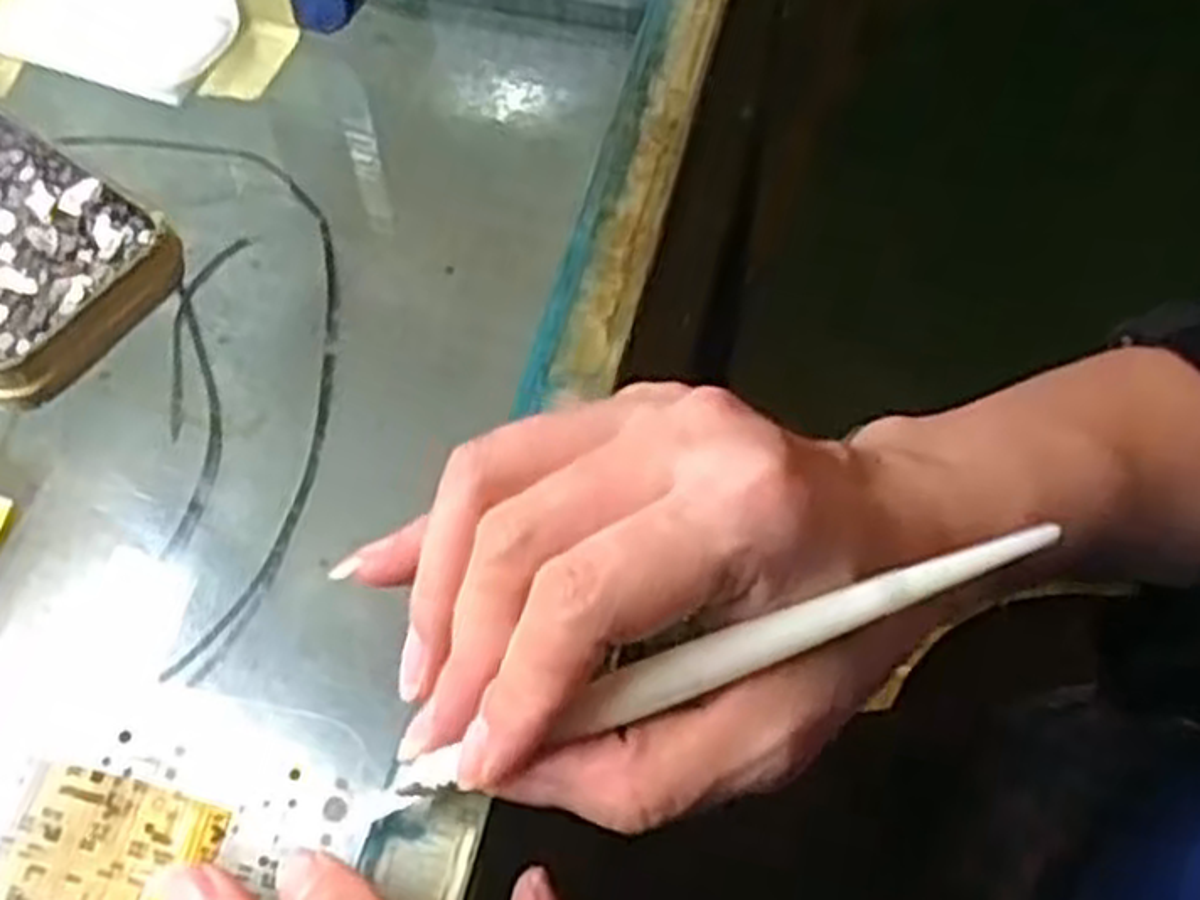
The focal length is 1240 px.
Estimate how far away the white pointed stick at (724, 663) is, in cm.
24.2
